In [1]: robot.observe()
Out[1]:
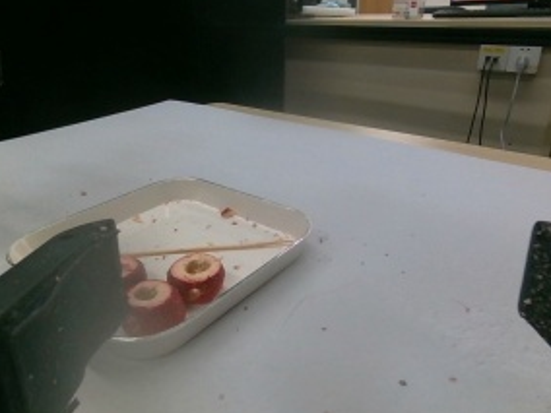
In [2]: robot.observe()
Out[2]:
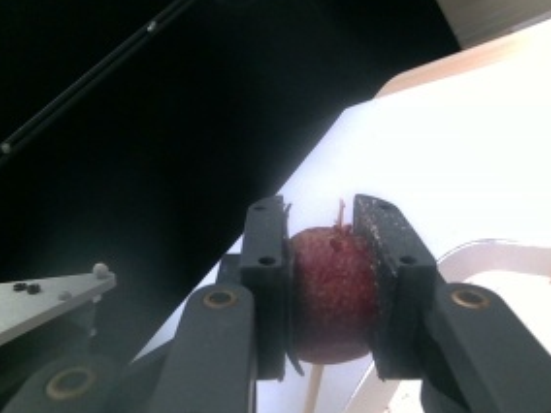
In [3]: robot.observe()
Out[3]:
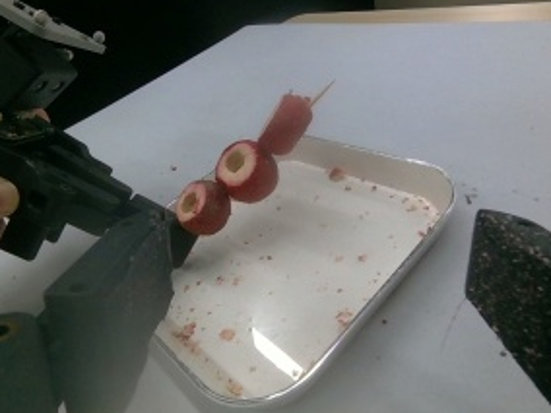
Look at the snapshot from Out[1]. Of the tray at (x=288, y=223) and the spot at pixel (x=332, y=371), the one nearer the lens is the spot at pixel (x=332, y=371).
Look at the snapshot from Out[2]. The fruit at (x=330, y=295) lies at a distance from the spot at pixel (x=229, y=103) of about 129.8 centimetres.
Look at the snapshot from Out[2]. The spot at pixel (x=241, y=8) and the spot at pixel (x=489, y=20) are 84.8 centimetres apart.
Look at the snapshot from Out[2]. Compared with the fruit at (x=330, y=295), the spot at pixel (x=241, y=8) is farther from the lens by 127.1 centimetres.
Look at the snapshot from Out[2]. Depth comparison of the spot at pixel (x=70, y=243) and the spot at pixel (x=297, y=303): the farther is the spot at pixel (x=70, y=243).
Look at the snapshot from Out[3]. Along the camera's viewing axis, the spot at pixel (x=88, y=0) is 110.9 centimetres out.
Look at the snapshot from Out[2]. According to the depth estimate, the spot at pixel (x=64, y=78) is 112.5 centimetres from the camera.
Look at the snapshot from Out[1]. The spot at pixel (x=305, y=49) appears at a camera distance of 168.9 centimetres.
